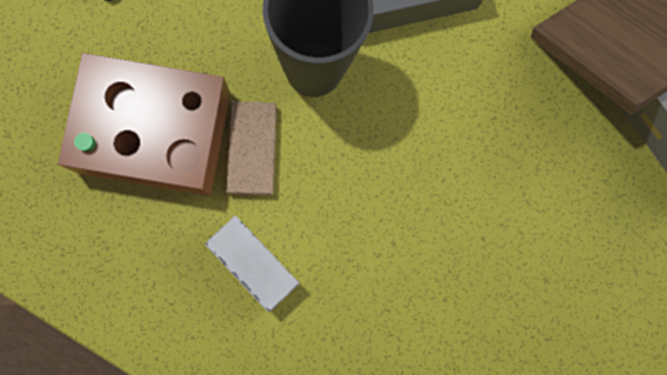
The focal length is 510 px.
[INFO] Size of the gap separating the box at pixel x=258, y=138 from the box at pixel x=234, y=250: 1.9 centimeters
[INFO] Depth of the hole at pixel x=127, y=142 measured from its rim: 3.3 centimeters
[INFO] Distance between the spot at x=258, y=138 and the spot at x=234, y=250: 9.1 centimeters
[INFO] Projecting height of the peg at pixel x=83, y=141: 0.6 centimeters
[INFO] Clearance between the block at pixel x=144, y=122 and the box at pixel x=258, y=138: 0.4 centimeters
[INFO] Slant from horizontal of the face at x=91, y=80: 0°
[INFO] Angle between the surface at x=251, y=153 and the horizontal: 0°
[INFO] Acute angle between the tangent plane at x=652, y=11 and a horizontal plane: 24°
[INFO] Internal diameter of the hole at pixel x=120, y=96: 2.4 centimeters
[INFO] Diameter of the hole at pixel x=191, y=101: 1.5 centimeters
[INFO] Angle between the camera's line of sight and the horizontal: 80°
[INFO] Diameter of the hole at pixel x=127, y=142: 2.1 centimeters
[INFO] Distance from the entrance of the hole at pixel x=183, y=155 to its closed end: 0.6 centimeters
